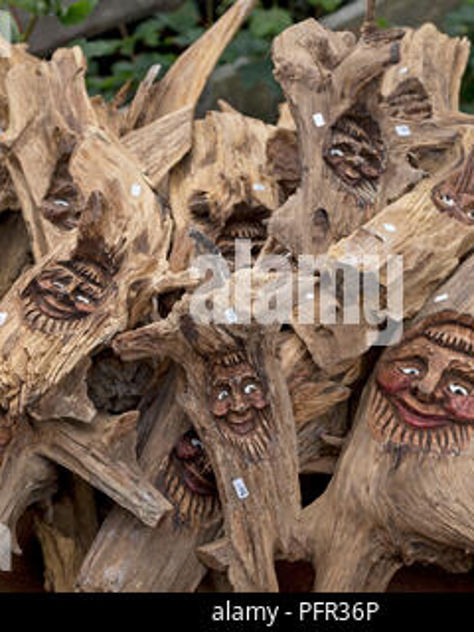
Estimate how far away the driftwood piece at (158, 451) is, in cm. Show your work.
Edges: (179, 376), (92, 592)
Physical size ≈ 41.9 cm
Size in pixels = √((179 − 92)² + (592 − 376)²) = 233 px
Focal length ≈ 1160 px
Distance from the camera = focal length × physical size ÷ size in pixels = 1160 × 41.9 ÷ 233 = 208.6 cm
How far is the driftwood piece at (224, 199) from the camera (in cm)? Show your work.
Edges: (224, 111), (224, 252)
Physical size ≈ 31.2 cm
Size in pixels = 252 − 111 = 141 px
Distance from the camera = focal length × physical size ÷ size in pixels = 1160 × 31.2 ÷ 141 = 256.7 cm
